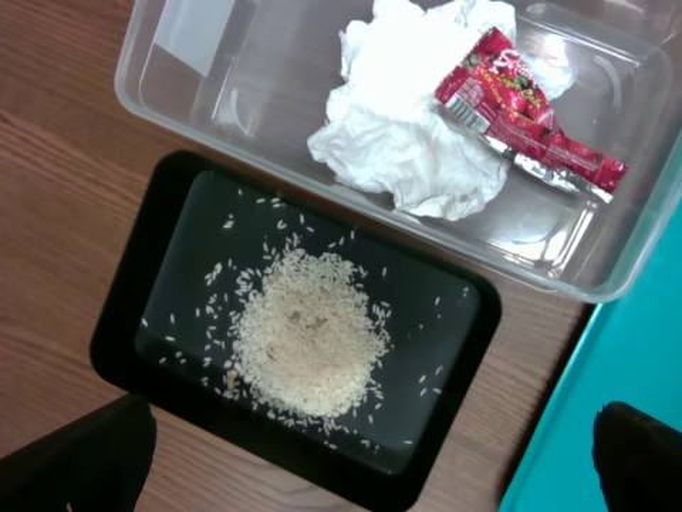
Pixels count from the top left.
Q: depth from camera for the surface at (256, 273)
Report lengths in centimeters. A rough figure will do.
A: 38
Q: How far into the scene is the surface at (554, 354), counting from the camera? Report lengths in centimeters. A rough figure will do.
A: 34
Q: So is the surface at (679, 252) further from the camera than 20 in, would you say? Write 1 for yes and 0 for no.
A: 0
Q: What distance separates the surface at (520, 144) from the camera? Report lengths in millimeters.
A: 300
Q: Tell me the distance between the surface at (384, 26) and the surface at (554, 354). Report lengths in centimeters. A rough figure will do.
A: 27
